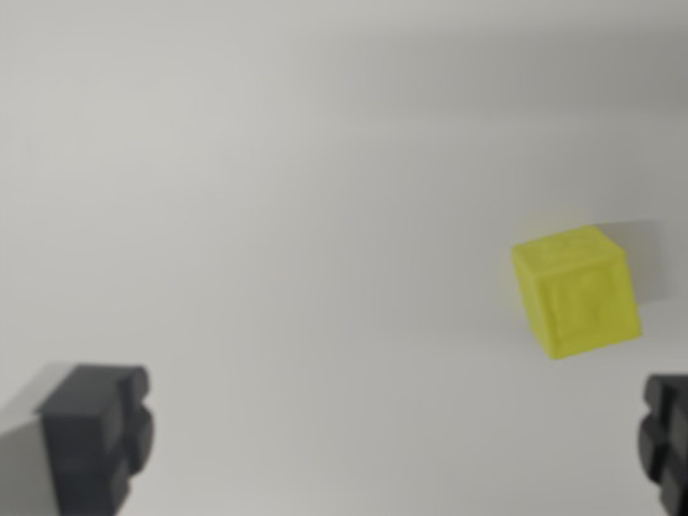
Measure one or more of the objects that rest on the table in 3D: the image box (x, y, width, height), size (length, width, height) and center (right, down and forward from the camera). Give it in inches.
- yellow cube: [512, 226, 129, 133], [2.4, 2.3, 2.0], [5.4, 0.7, 14.6] in

